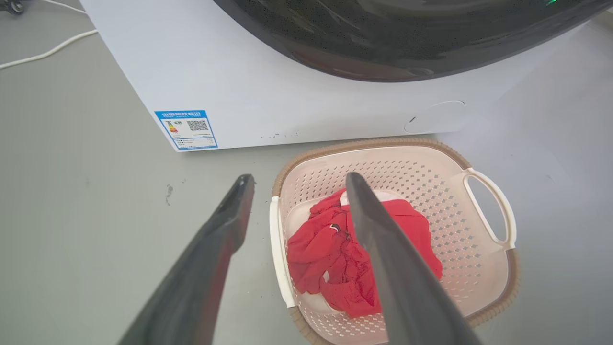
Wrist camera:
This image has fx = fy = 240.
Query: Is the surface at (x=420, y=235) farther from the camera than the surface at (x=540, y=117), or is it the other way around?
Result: surface at (x=540, y=117)
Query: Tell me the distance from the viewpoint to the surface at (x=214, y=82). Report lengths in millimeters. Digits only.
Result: 305
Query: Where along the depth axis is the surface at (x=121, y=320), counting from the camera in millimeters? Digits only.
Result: 344
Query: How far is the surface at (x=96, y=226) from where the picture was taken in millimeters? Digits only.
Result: 406
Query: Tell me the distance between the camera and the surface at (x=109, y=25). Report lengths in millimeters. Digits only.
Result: 217
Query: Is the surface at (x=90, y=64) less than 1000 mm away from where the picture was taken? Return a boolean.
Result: True
